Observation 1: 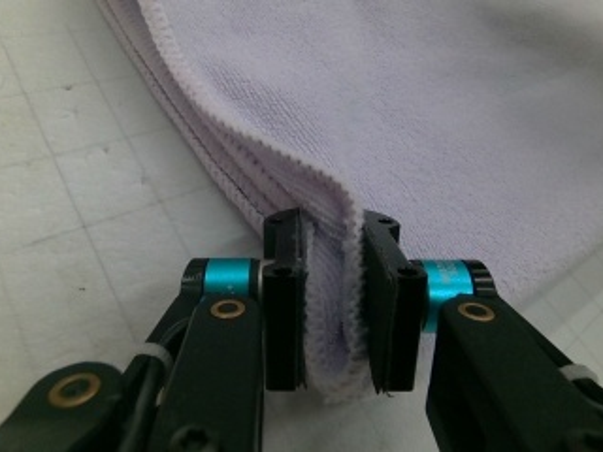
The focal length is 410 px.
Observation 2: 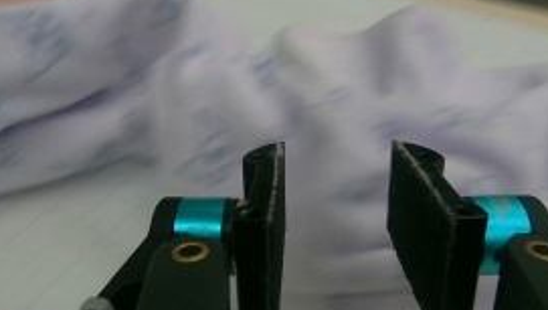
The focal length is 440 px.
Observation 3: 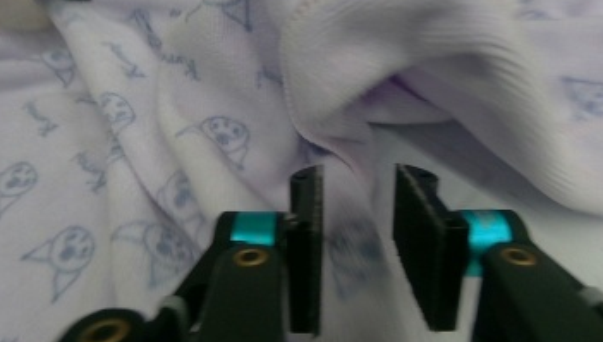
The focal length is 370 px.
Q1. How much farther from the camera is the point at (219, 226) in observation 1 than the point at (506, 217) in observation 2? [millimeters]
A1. 39 millimetres

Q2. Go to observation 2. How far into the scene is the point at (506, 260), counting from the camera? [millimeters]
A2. 66 millimetres

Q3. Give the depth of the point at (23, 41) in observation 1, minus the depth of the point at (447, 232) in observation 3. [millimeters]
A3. 55 millimetres

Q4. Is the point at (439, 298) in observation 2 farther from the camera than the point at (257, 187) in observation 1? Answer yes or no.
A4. no

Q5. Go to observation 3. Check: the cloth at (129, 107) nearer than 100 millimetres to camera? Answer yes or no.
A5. no

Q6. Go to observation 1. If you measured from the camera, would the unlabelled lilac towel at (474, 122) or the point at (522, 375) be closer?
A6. the point at (522, 375)

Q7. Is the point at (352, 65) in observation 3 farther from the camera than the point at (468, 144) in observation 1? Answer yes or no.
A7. no

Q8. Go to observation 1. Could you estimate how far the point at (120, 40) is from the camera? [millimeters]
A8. 135 millimetres

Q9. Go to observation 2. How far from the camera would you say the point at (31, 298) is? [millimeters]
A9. 193 millimetres

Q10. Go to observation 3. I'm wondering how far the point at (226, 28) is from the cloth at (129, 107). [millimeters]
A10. 51 millimetres

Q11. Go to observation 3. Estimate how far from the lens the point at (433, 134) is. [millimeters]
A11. 159 millimetres

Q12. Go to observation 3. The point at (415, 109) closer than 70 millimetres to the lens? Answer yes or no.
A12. no

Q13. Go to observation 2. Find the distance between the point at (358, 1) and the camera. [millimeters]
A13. 374 millimetres

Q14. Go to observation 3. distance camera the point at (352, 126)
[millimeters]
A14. 116 millimetres

